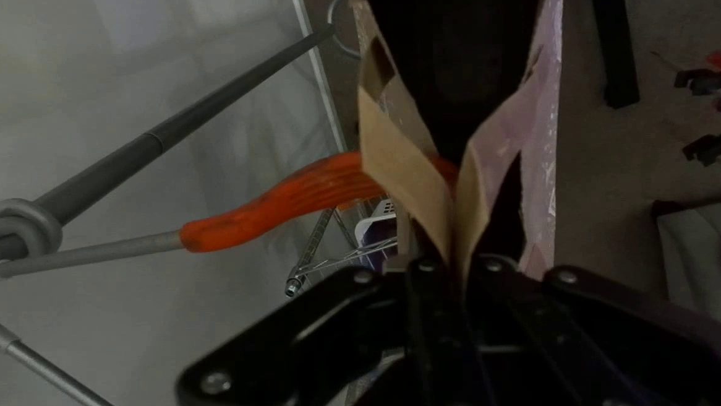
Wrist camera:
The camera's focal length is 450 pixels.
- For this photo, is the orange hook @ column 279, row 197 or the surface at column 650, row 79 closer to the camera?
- the orange hook @ column 279, row 197
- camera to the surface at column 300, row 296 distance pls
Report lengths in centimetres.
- 11.4 centimetres
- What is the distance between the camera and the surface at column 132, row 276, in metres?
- 0.609 metres
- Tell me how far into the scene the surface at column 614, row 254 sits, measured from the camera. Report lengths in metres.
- 1.676 metres
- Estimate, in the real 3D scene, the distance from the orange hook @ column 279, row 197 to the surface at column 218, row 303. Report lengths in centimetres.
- 62.9 centimetres
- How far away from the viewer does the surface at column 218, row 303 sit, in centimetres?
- 76.6 centimetres
